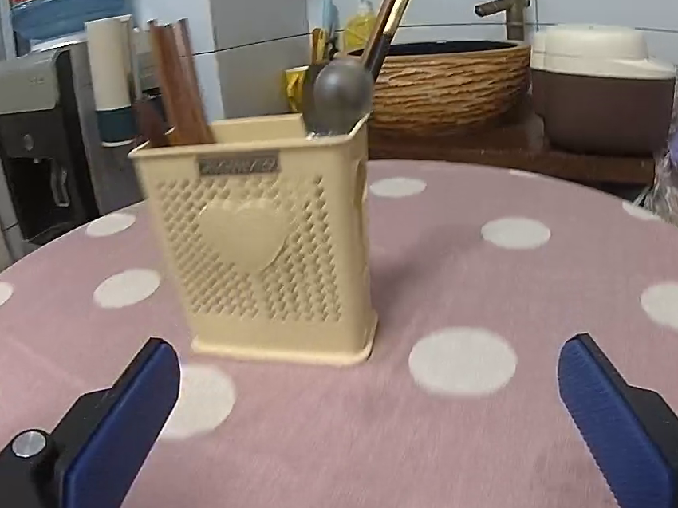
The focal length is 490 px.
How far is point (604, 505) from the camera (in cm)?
18.9
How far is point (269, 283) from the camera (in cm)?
30.4
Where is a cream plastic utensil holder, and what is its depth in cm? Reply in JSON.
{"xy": [258, 215], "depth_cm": 28.1}
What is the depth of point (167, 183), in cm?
28.4
